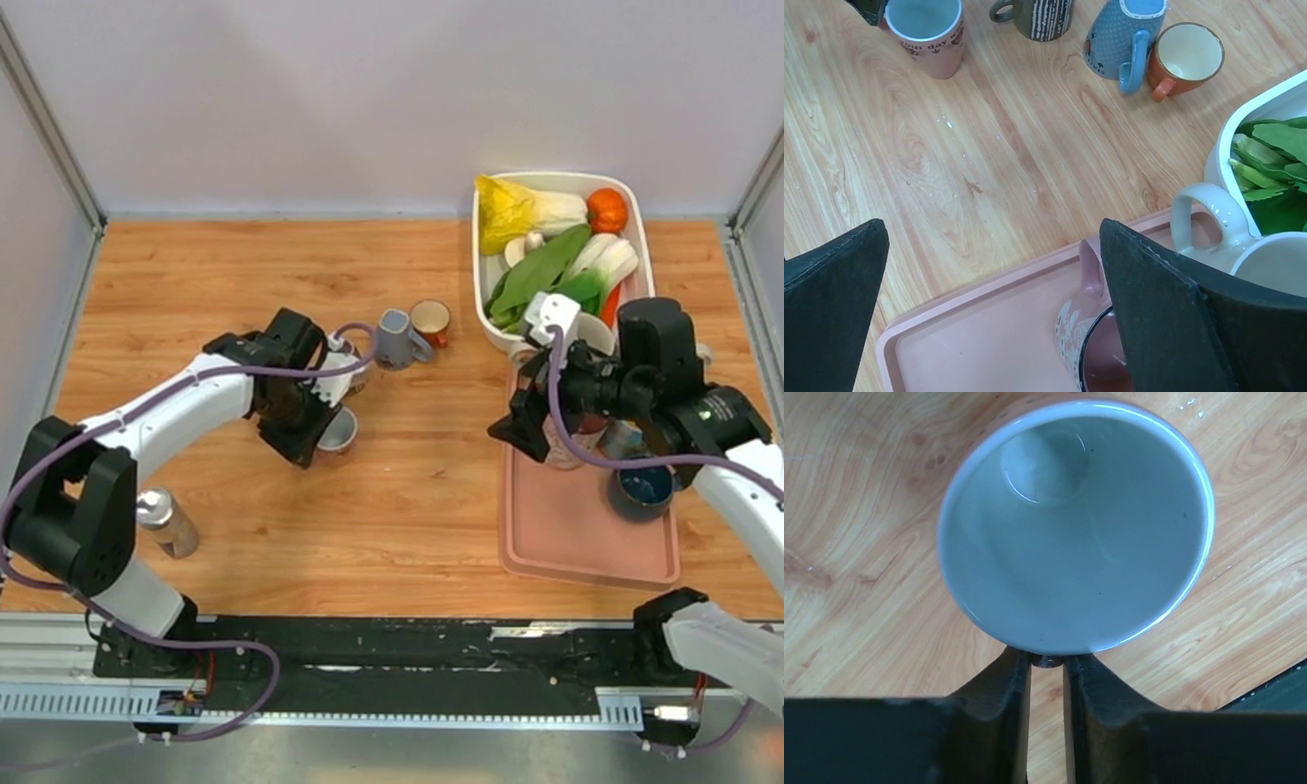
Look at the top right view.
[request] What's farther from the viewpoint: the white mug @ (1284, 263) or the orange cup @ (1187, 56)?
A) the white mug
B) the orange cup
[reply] B)
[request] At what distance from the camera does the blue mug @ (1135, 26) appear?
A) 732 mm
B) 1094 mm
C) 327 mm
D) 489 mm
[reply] C)
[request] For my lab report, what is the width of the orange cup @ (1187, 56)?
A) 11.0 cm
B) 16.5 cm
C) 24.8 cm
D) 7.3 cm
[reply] D)
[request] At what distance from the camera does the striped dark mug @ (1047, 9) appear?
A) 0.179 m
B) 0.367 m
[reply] B)
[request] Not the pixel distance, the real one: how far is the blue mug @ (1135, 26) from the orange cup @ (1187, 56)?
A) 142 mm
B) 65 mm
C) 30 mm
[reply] B)
